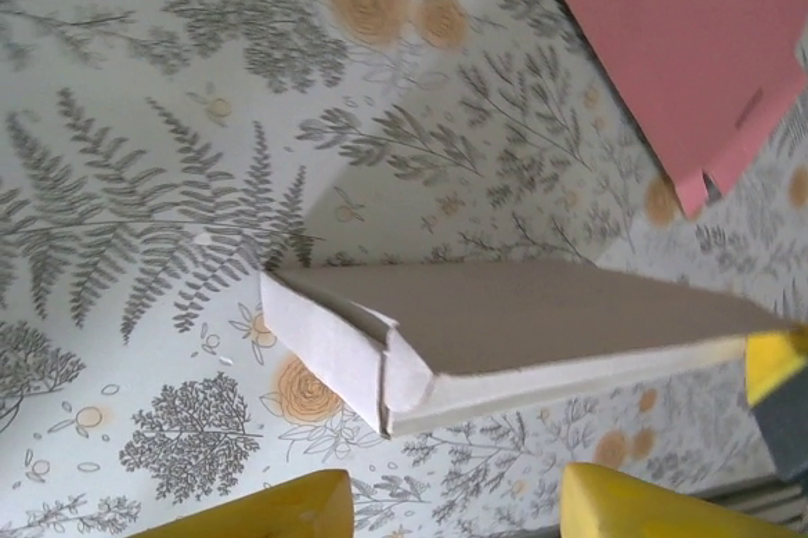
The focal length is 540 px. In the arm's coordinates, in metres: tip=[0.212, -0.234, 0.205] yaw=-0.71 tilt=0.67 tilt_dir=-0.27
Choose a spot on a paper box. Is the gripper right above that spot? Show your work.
Paper box: at (425, 346)
Spot straight below the gripper: (215, 312)
Offset right in the image ≈ 0.027 m
Offset up in the image ≈ 0.010 m, after correcting for the viewing angle (in raw pixels, the point is below the landing spot)
Image right, in the arm's axes = (cos(yaw), sin(yaw)) = (cos(-0.71), sin(-0.71)) = (0.758, -0.652)
Image up, in the arm's axes = (-sin(yaw), cos(yaw)) = (0.652, 0.758)
Move = offset right × image right + offset up × image up = 0.027 × (0.758, -0.652) + 0.010 × (0.652, 0.758) = (0.027, -0.010) m
Target = tip + move = (0.212, -0.234) + (0.027, -0.010) = (0.239, -0.244) m
Length of the move = √(0.027² + (-0.010)²) = 0.029 m
Lined up (within 0.02 m)? 0.029 ≥ 0.02, so no
